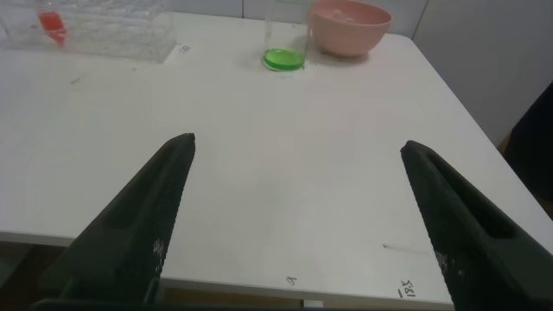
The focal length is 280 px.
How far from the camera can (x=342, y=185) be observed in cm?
30.0

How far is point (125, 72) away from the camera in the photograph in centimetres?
43.3

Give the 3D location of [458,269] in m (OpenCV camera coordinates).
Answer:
(0.055, 0.033, 0.083)

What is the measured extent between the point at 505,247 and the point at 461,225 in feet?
0.036

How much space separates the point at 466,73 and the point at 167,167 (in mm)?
821

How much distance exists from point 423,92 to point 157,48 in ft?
1.458

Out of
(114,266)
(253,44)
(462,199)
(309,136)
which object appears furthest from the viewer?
(253,44)

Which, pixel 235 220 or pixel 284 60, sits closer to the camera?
pixel 235 220

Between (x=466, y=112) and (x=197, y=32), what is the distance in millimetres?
507

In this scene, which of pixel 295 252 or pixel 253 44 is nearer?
pixel 295 252

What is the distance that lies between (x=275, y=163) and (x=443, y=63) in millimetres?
606

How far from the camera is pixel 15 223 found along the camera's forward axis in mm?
240

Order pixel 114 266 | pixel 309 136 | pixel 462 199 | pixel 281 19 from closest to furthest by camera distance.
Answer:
pixel 114 266
pixel 462 199
pixel 309 136
pixel 281 19

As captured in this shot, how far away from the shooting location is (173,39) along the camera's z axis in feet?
1.685

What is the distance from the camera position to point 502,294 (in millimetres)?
66

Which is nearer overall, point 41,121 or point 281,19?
point 41,121

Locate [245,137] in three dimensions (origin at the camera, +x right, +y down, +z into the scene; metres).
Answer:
(-0.035, -0.025, 0.343)

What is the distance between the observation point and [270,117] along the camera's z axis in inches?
14.80

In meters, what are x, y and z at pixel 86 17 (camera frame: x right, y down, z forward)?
(-0.306, -0.230, 0.453)

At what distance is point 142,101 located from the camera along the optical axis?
15.07 inches

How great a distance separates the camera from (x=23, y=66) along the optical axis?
42.9 centimetres

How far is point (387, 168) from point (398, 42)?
0.414 meters

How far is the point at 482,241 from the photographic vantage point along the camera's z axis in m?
0.074
